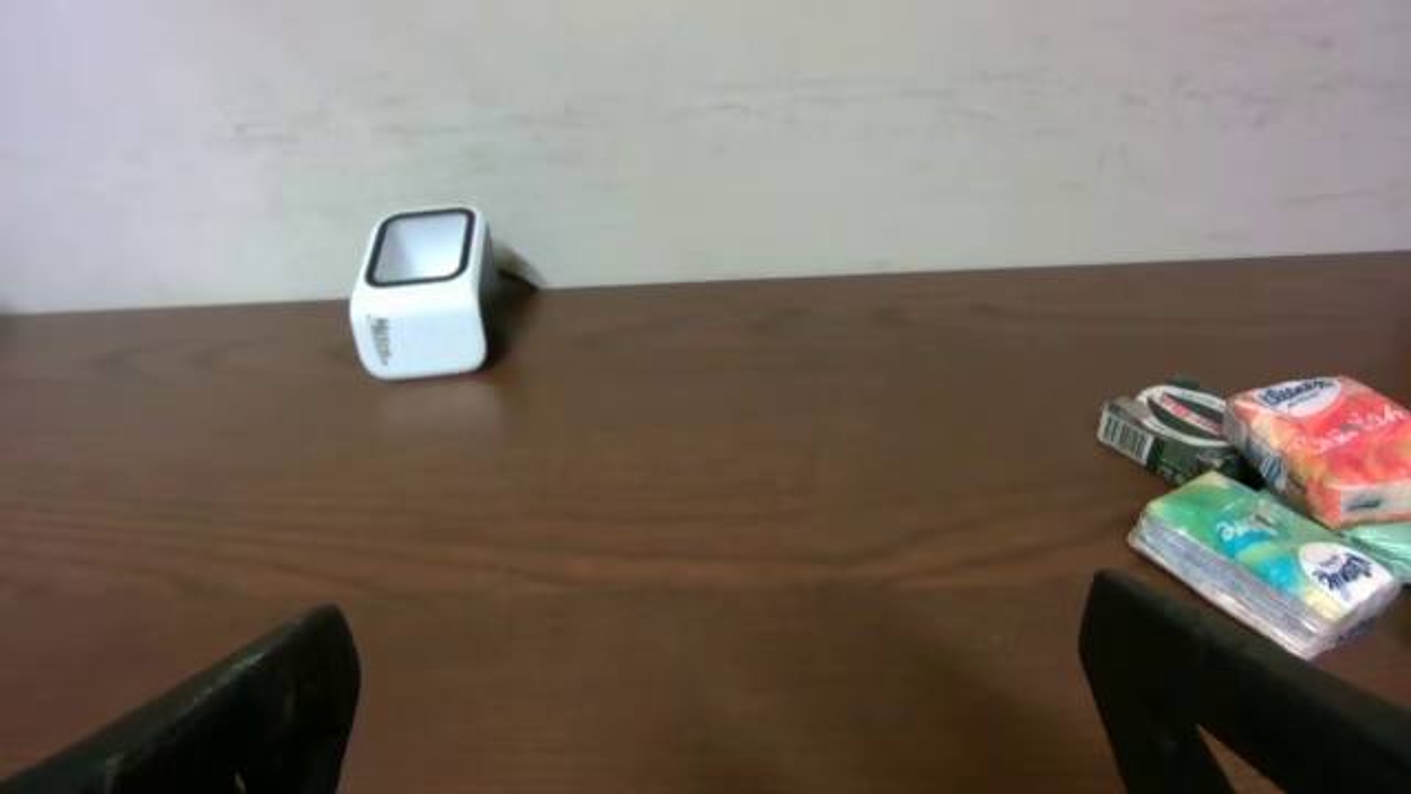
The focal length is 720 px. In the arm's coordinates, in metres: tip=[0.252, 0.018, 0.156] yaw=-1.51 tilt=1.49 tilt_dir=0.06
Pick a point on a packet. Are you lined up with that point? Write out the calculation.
Packet: at (1257, 559)
Going straight down, the gripper lands: below the image
Gap right in the image ≈ 0.207 m
Gap up in the image ≈ 0.143 m
Image right, in the arm's axes = (cos(yaw), sin(yaw)) = (cos(-1.51), sin(-1.51)) = (0.061, -0.998)
Image up, in the arm's axes = (-sin(yaw), cos(yaw)) = (0.998, 0.061)
Move = gap right × image right + gap up × image up = 0.207 × (0.061, -0.998) + 0.143 × (0.998, 0.061) = (0.155, -0.198) m
Target = tip + move = (0.252, 0.018) + (0.155, -0.198) = (0.407, -0.180) m
Length of the move = √(0.155² + (-0.198)²) = 0.251 m
Lined up (within 0.02 m)? 0.251 ≥ 0.02, so no
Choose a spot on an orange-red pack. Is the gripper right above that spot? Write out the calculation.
Orange-red pack: at (1315, 428)
Going straight down, the gripper lands: below the image
Gap right in the image ≈ 0.259 m
Gap up in the image ≈ 0.197 m
Image right, in the arm's axes = (cos(yaw), sin(yaw)) = (cos(-1.51), sin(-1.51)) = (0.061, -0.998)
Image up, in the arm's axes = (-sin(yaw), cos(yaw)) = (0.998, 0.061)
Move = gap right × image right + gap up × image up = 0.259 × (0.061, -0.998) + 0.197 × (0.998, 0.061) = (0.212, -0.246) m
Target = tip + move = (0.252, 0.018) + (0.212, -0.246) = (0.464, -0.228) m
Length of the move = √(0.212² + (-0.246)²) = 0.325 m
Lined up (within 0.02 m)? 0.325 ≥ 0.02, so no
